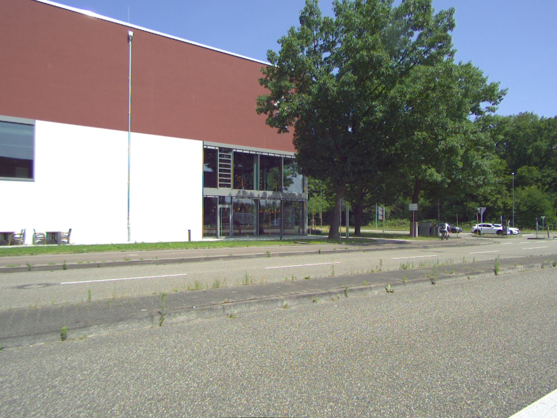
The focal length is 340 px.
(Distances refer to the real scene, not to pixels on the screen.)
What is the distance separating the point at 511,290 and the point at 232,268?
22.4 ft

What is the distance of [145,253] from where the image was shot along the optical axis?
13.5 meters

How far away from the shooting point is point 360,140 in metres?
22.9

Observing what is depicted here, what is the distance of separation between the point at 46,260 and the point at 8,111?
44.1 feet

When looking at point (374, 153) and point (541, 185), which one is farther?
point (541, 185)

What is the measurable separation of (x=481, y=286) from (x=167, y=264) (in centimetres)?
913

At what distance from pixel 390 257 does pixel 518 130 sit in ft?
276

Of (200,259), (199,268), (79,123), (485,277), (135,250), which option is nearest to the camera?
(485,277)

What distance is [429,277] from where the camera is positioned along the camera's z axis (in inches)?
299

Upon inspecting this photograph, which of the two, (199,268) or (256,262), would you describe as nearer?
(199,268)

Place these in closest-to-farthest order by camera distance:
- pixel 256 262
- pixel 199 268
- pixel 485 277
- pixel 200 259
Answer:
1. pixel 485 277
2. pixel 199 268
3. pixel 256 262
4. pixel 200 259

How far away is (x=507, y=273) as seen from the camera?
8966 mm

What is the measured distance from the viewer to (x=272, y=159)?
110 ft

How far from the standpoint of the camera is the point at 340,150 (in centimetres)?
2197

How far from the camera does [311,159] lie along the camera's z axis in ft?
89.0

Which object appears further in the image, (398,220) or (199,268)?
(398,220)

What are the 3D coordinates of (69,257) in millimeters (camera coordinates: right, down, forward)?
(-7577, 1671, 12009)

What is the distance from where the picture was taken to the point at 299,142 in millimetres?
24038

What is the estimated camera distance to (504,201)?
69162 millimetres

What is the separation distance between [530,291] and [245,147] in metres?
23.3

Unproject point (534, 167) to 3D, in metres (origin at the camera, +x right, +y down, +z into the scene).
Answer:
(54.48, -8.48, 76.28)

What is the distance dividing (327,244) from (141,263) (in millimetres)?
10426

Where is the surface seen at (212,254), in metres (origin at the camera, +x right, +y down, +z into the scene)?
(-2.75, 1.81, 14.11)
